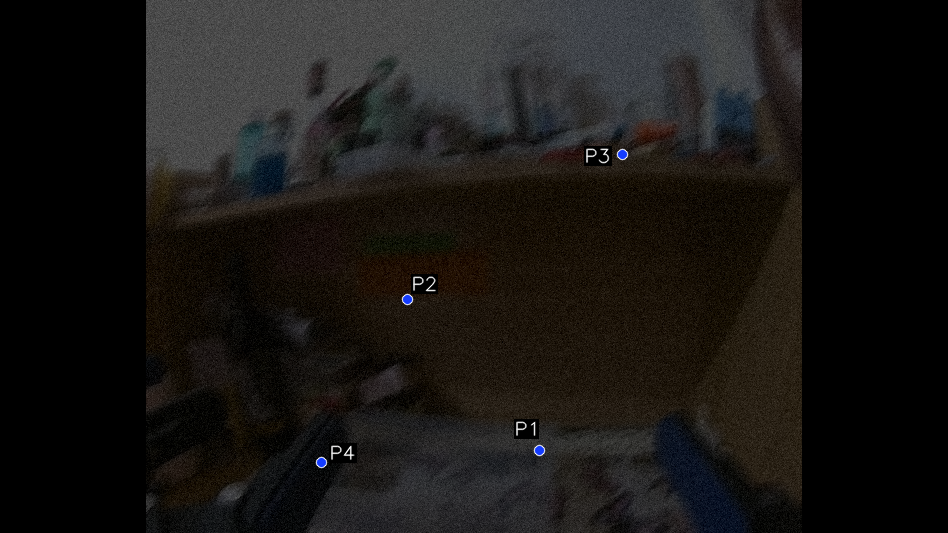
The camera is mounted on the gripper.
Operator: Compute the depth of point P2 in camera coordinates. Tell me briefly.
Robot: Roughly 55 cm from the viewpoint.
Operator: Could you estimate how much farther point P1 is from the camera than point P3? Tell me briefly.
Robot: Estimated 17 cm.
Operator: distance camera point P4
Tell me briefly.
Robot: Looks like 8 cm.
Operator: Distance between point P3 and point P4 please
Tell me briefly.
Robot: They're about 29 cm apart.
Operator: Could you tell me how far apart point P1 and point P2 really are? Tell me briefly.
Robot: That's roughly 29 cm.
